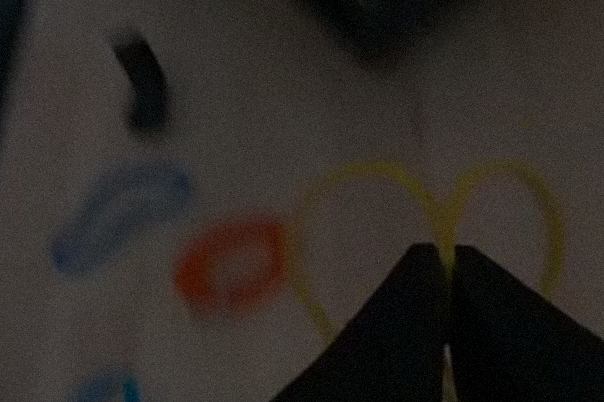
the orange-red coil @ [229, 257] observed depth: 0.31 m
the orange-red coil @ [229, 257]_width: 0.05 m
